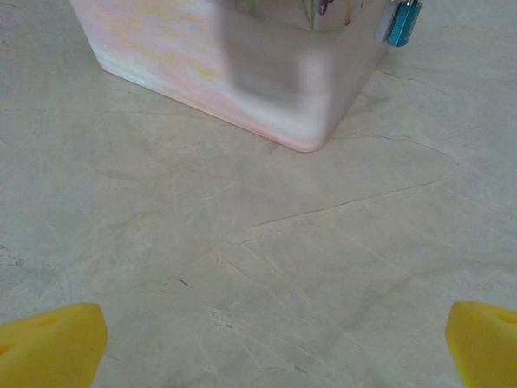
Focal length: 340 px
How far is it, along the gripper's heading, from the fingertips to the padlock at pixel (404, 20)? Report lengths in cm.
16.9 cm
Euclidean distance, fingertips → the box at pixel (225, 66)? Report lengths in cm.
12.9 cm
Does the end effector have to travel left to line up with the padlock at pixel (404, 20)?
No
To aim at the padlock at pixel (404, 20), must I shift up or down in what my camera sees?
Up
